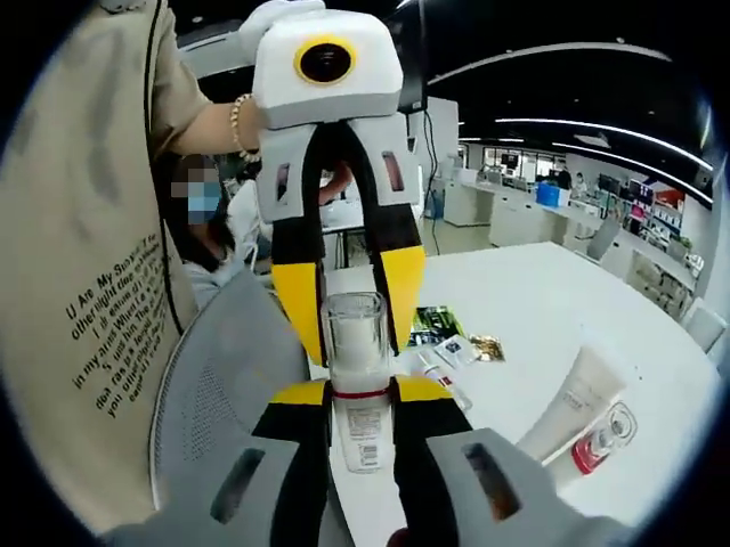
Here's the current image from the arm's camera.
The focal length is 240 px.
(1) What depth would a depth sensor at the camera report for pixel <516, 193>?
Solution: 265.4 centimetres
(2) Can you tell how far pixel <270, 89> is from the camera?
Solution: 8.3 centimetres
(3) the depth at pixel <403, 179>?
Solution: 11.2 centimetres
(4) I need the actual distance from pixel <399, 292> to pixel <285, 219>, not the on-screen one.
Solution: 6.2 centimetres
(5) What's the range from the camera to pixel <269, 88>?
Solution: 8.2 centimetres
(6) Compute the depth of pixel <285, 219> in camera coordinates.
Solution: 10.7 centimetres
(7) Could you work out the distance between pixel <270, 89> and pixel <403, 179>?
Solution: 8.1 centimetres
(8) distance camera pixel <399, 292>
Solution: 10.3 centimetres
